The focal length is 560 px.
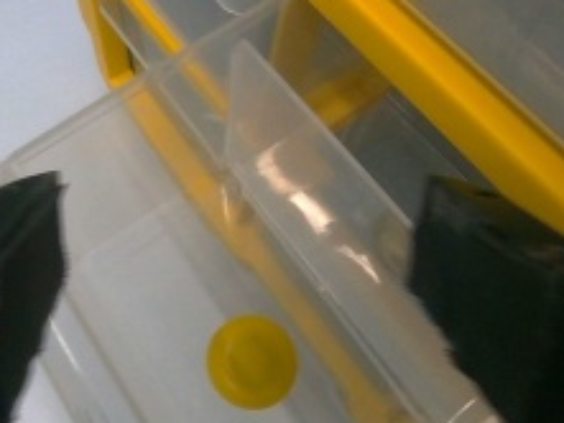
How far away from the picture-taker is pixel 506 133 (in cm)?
11.4

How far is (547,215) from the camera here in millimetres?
115

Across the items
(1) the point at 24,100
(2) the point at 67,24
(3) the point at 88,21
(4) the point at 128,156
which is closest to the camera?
(4) the point at 128,156

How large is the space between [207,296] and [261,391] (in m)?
0.137

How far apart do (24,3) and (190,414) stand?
298mm

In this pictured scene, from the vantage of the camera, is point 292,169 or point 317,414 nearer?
point 292,169

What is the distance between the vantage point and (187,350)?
0.971 ft

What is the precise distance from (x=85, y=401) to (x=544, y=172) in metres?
0.096

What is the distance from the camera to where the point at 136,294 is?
0.992 ft

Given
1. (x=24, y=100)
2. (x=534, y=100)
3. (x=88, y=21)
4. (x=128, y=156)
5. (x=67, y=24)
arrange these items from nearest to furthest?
(x=534, y=100) < (x=128, y=156) < (x=88, y=21) < (x=24, y=100) < (x=67, y=24)

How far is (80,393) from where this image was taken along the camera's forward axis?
4.01 inches

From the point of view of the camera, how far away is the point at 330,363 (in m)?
0.280

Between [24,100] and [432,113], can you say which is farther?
[24,100]

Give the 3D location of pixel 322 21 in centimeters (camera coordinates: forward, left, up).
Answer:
(15.7, -1.1, 5.3)

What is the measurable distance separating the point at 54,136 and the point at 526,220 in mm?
94

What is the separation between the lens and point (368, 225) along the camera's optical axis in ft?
0.467

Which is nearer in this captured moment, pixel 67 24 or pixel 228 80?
pixel 228 80

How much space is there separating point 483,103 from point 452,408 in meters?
0.098

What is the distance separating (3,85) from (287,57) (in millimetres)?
256

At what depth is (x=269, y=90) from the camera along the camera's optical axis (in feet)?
0.456

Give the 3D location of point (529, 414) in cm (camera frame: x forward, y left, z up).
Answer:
(8.0, -3.1, -2.6)

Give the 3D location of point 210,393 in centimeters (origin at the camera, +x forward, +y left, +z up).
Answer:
(29.0, 3.8, -9.4)

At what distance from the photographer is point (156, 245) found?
12.38 inches
